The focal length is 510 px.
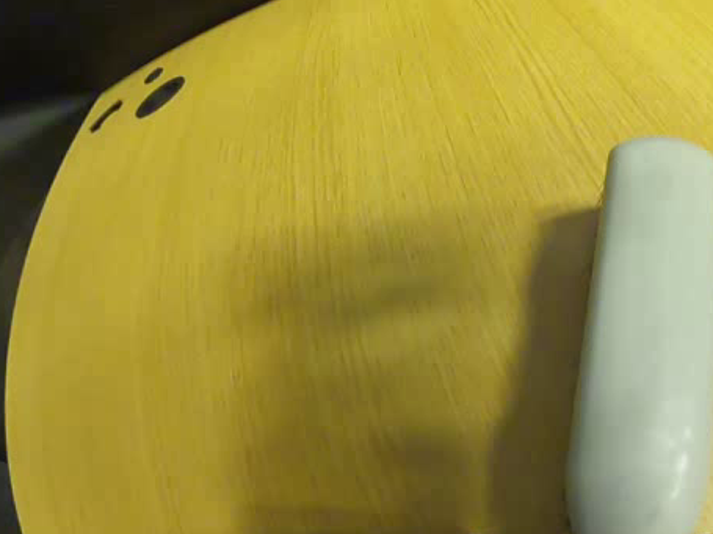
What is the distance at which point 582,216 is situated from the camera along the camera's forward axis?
0.594ft

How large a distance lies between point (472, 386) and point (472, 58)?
20.9 cm

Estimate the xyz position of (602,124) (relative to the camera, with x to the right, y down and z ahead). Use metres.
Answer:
(0.106, -0.078, 0.203)

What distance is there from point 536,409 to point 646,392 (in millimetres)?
61

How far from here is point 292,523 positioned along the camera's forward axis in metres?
0.17

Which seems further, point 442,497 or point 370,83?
point 370,83

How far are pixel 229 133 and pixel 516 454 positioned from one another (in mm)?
274

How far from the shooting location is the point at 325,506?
0.548ft

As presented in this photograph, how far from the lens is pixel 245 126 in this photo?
0.31 meters

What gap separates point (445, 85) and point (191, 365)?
0.20 meters

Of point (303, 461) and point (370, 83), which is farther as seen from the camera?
point (370, 83)

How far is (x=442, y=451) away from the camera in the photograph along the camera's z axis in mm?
158

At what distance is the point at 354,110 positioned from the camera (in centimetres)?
27.3

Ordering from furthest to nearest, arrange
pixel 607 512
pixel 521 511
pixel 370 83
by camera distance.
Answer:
pixel 370 83, pixel 521 511, pixel 607 512

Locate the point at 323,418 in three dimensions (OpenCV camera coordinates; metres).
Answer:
(-0.016, 0.063, 0.185)

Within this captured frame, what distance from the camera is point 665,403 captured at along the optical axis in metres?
0.09

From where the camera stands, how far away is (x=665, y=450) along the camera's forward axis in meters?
0.09

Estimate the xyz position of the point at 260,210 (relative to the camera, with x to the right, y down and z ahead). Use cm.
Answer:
(-5.2, -3.3, 25.9)

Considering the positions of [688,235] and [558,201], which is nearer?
[688,235]

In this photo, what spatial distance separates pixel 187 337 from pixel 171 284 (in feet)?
0.14

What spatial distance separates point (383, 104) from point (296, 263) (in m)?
0.11

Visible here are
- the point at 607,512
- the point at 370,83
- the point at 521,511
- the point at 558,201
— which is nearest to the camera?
the point at 607,512

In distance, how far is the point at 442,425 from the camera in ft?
0.54
